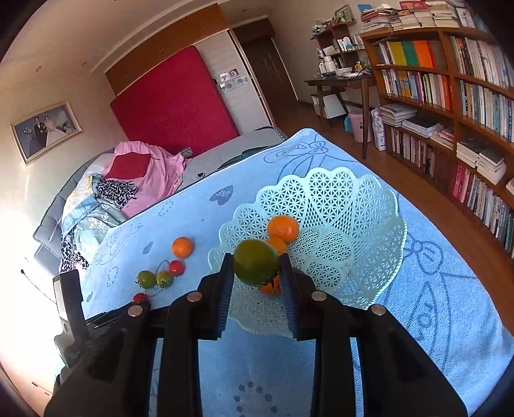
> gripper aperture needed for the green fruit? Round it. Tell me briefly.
Best guess: 3 centimeters.
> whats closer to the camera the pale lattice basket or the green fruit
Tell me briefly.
Closer: the green fruit
